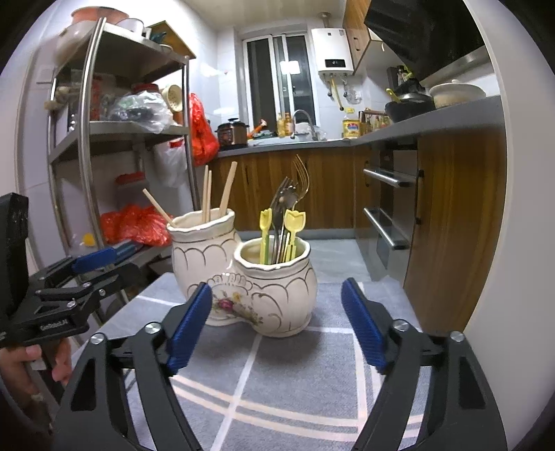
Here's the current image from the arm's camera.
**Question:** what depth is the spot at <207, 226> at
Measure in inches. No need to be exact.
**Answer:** Its depth is about 8 inches.

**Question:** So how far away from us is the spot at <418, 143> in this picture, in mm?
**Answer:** The depth is 456 millimetres.

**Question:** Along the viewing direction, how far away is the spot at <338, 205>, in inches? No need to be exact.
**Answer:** I'd estimate 64 inches.

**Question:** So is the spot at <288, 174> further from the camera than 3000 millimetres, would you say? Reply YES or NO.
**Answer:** NO

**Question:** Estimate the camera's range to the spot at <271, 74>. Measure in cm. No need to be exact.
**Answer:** Close to 192 centimetres.

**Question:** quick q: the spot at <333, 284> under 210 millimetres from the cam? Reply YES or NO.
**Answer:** NO

